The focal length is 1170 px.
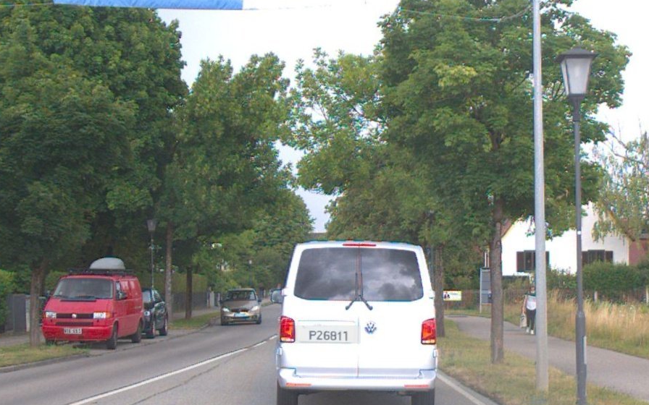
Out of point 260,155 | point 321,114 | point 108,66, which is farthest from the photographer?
point 260,155

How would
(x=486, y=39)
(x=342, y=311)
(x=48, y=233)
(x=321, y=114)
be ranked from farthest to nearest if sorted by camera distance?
1. (x=321, y=114)
2. (x=48, y=233)
3. (x=486, y=39)
4. (x=342, y=311)

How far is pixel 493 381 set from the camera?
18.1m

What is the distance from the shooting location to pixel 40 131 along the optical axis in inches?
999

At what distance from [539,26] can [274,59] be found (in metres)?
26.0

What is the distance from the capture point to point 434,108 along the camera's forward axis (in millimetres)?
22471

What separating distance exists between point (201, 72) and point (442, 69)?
30318 mm

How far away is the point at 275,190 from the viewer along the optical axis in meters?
47.2

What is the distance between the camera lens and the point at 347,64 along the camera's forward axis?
31977mm

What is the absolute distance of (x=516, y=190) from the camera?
20519mm

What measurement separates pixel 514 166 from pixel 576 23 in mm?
2874

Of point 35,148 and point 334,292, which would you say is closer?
point 334,292

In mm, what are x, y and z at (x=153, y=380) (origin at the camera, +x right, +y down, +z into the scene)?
(-2794, 2778, 19201)

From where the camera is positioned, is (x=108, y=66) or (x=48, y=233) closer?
(x=48, y=233)

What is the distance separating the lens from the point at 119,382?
18.9 m

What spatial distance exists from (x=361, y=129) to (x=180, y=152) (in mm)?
16237

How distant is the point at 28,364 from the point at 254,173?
25105 millimetres

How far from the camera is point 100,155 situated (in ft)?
87.7

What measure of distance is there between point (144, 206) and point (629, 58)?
26.4 meters

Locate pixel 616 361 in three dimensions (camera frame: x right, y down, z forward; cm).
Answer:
(627, 326, 2477)

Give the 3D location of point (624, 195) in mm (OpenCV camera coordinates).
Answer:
(17503, -410, 67606)

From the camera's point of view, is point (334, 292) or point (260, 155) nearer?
point (334, 292)

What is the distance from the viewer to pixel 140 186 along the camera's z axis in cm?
4548
